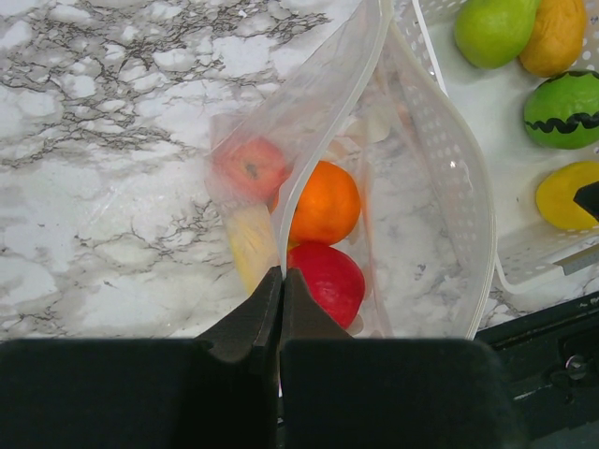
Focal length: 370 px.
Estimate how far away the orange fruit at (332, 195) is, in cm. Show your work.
True size: about 6.5 cm
Edges: (317, 241), (342, 168)
Apparent size = sqrt((342 - 317)^2 + (241 - 168)^2) = 77 px
Depth = focal length * true size / apparent size = 370 * 6.5 / 77 = 31.2 cm
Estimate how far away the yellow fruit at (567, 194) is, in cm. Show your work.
True size: about 6.7 cm
Edges: (567, 166), (567, 228)
Apparent size = 228 - 166 = 62 px
Depth = focal length * true size / apparent size = 370 * 6.7 / 62 = 40.0 cm
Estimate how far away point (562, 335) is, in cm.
44.4
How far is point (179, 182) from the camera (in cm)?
36.9
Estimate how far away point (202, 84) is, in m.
0.368
